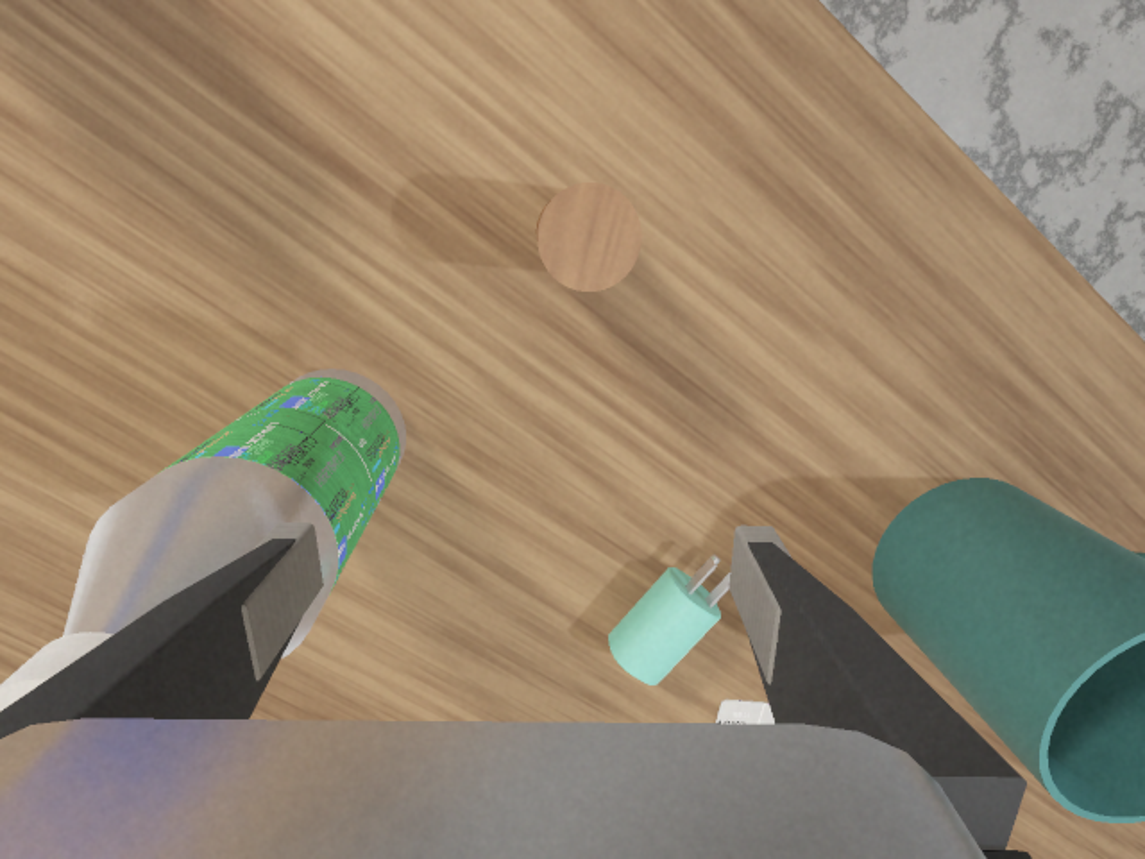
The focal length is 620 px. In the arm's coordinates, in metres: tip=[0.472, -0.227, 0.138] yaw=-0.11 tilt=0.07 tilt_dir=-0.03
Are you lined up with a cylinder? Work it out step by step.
Cylinder: at (589, 237)
Where the gripper would land: (529, 371)
Offset right in the picture ~ 0.021 m
Offset up in the picture ~ 0.059 m
Picture right, in the arm's axes = (cos(yaw), sin(yaw)) = (cos(-0.11), sin(-0.11)) = (0.994, -0.110)
Picture up, in the arm's axes = (-sin(yaw), cos(yaw)) = (0.110, 0.994)
Move = offset right * picture right + offset up * picture up = 0.021 * (0.994, -0.110) + 0.059 * (0.110, 0.994) = (0.027, 0.056) m
New position = tip + move = (0.472, -0.227) + (0.027, 0.056) = (0.499, -0.171) m
Length of the move = sqrt(0.027**2 + 0.056**2) = 0.062 m
Lined up (within 0.02 m)? 0.062 >= 0.02, so no
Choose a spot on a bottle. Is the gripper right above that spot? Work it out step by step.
Bottle: at (231, 505)
Where the gripper would land: (529, 371)
Offset right in the picture ~ -0.072 m
Offset up in the picture ~ -0.003 m
Picture right, in the arm's axes = (cos(yaw), sin(yaw)) = (cos(-0.11), sin(-0.11)) = (0.994, -0.110)
Picture up, in the arm's axes = (-sin(yaw), cos(yaw)) = (0.110, 0.994)
Move = offset right * picture right + offset up * picture up = -0.072 * (0.994, -0.110) + (-0.003) * (0.110, 0.994) = (-0.072, 0.005) m
New position = tip + move = (0.472, -0.227) + (-0.072, 0.005) = (0.400, -0.222) m
Length of the move = sqrt((-0.072)**2 + 0.005**2) = 0.072 m
Lined up (within 0.02 m)? 0.072 >= 0.02, so no
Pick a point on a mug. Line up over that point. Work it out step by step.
Mug: at (1029, 634)
Where the gripper would land: (529, 371)
Offset right in the picture ~ 0.181 m
Offset up in the picture ~ -0.077 m
Picture right, in the arm's axes = (cos(yaw), sin(yaw)) = (cos(-0.11), sin(-0.11)) = (0.994, -0.110)
Picture up, in the arm's axes = (-sin(yaw), cos(yaw)) = (0.110, 0.994)
Move = offset right * picture right + offset up * picture up = 0.181 * (0.994, -0.110) + (-0.077) * (0.110, 0.994) = (0.171, -0.096) m
New position = tip + move = (0.472, -0.227) + (0.171, -0.096) = (0.643, -0.323) m
Length of the move = sqrt(0.171**2 + (-0.096)**2) = 0.196 m
Lined up before moving (within 0.02 m)? 0.196 >= 0.02, so no
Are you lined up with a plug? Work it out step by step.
Plug: at (666, 623)
Where the gripper would land: (529, 371)
Offset right in the picture ~ 0.062 m
Offset up in the picture ~ -0.113 m
Picture right, in the arm's axes = (cos(yaw), sin(yaw)) = (cos(-0.11), sin(-0.11)) = (0.994, -0.110)
Picture up, in the arm's axes = (-sin(yaw), cos(yaw)) = (0.110, 0.994)
Move = offset right * picture right + offset up * picture up = 0.062 * (0.994, -0.110) + (-0.113) * (0.110, 0.994) = (0.049, -0.119) m
New position = tip + move = (0.472, -0.227) + (0.049, -0.119) = (0.521, -0.346) m
Length of the move = sqrt(0.049**2 + (-0.119)**2) = 0.129 m
Lined up (within 0.02 m)? 0.129 >= 0.02, so no
